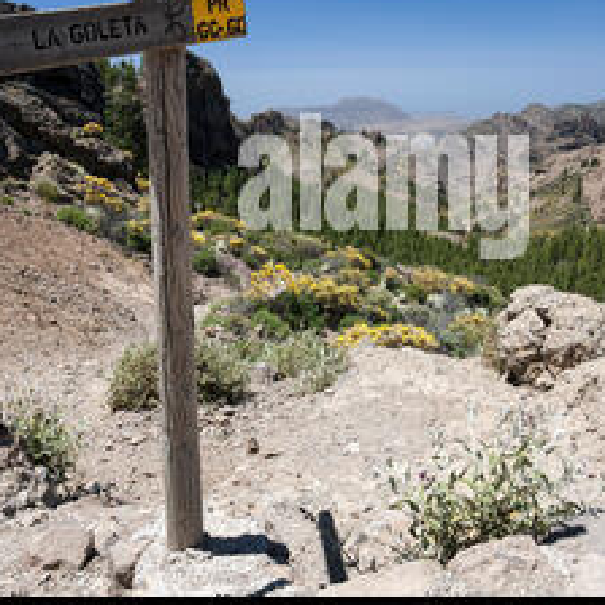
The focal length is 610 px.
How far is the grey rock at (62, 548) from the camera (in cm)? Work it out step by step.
Endpoints: (28, 551), (96, 551)
Physical size ≈ 40.7 cm
Size in pixels = 96 - 28 = 68 px
Depth = focal length × physical size / size in pixels = 610 × 40.7 / 68 = 365.1 cm
